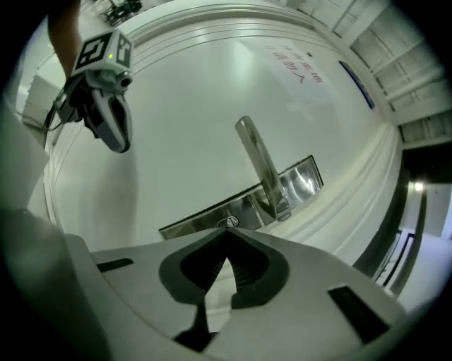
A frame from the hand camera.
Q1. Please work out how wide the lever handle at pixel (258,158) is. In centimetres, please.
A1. 2.2 centimetres

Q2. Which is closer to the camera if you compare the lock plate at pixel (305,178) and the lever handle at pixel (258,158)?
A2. The lever handle

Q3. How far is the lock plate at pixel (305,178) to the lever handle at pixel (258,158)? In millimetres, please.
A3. 127 millimetres

